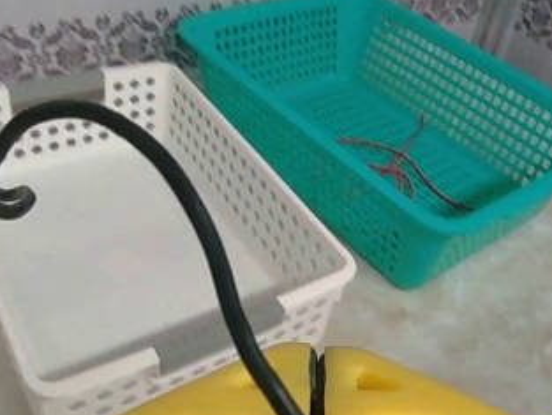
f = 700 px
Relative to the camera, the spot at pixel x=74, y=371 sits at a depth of 46.6 cm.
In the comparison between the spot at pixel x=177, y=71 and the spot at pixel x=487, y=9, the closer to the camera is the spot at pixel x=177, y=71.
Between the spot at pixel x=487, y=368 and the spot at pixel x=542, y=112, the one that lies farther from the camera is the spot at pixel x=542, y=112.
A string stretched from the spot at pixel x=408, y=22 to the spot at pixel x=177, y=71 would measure 27.2 cm.
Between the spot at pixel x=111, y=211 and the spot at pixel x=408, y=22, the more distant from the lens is the spot at pixel x=408, y=22.
